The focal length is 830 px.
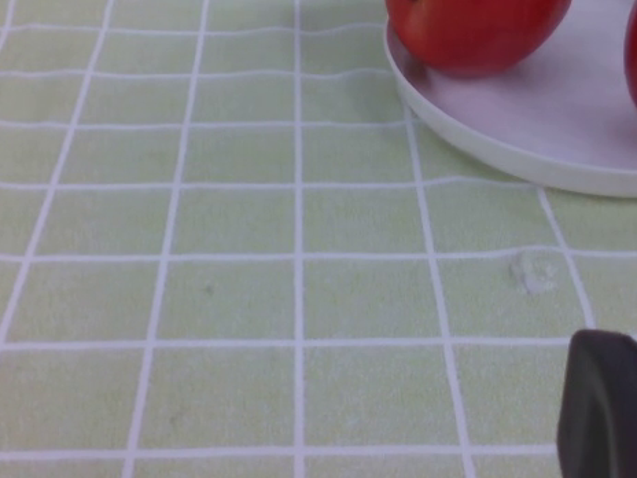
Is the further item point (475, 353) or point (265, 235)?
point (265, 235)

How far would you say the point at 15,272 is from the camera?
289mm

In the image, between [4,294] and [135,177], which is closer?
[4,294]

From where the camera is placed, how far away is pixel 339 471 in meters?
0.235

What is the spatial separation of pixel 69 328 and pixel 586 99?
0.780 feet

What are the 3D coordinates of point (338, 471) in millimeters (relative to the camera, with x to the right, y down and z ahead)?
(6, 65, 235)

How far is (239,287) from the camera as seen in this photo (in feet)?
0.935

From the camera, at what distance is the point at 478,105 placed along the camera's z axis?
14.30 inches

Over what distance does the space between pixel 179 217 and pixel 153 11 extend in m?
0.159

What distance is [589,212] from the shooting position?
0.315m

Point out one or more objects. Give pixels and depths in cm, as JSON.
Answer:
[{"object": "white plate", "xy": [567, 110], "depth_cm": 36.0}]

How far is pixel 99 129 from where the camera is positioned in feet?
1.146

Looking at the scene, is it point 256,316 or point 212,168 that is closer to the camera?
point 256,316

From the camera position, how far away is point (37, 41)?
15.70 inches

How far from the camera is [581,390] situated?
0.331 feet

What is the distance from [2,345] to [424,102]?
18.2 centimetres

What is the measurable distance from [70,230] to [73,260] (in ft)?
0.053

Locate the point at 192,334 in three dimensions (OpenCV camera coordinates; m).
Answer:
(-0.041, 0.031, 0.270)
